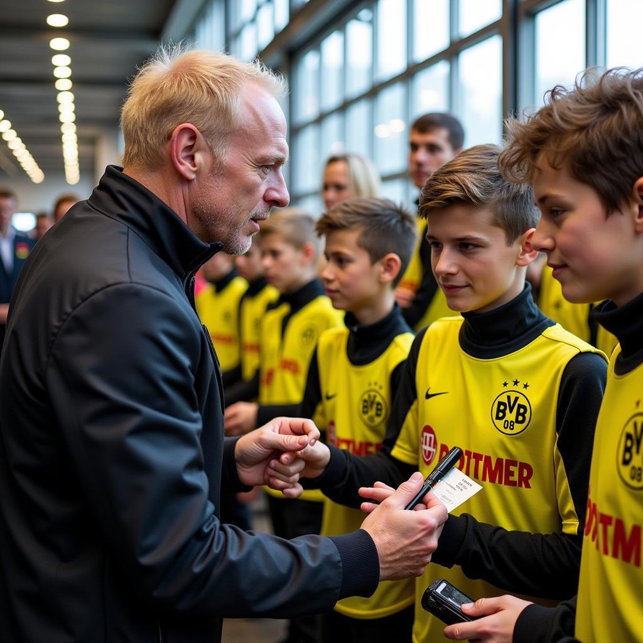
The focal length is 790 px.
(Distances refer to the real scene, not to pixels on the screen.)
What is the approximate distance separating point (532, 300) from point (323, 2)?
22.2ft

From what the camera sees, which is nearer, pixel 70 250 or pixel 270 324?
pixel 70 250

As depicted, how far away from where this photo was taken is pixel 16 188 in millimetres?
36969

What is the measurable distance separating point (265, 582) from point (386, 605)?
1.08 metres

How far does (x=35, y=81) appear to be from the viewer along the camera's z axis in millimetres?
16625

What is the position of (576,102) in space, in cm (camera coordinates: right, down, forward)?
(44, -38, 138)

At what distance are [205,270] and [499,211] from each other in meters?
4.07

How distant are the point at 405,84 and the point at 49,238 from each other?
5843 millimetres

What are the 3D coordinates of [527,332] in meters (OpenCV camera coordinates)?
(0.49, 0.03, 1.88)

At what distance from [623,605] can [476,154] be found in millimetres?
1157

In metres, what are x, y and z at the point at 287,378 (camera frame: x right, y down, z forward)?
(-0.17, 0.28, 3.85)

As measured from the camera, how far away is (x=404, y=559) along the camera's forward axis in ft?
5.09

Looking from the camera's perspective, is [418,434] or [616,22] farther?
[616,22]

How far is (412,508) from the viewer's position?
164cm

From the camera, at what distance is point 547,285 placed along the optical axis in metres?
3.38

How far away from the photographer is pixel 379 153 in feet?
25.0

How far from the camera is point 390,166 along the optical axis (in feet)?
24.1

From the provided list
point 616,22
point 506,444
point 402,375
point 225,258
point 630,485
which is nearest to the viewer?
point 630,485

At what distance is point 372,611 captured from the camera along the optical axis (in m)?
2.36

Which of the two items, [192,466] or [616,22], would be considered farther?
[616,22]

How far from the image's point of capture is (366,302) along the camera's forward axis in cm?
280

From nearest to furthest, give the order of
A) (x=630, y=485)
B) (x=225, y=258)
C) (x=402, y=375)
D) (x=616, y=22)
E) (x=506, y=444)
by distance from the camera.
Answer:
1. (x=630, y=485)
2. (x=506, y=444)
3. (x=402, y=375)
4. (x=616, y=22)
5. (x=225, y=258)

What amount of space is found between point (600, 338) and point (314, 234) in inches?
71.6
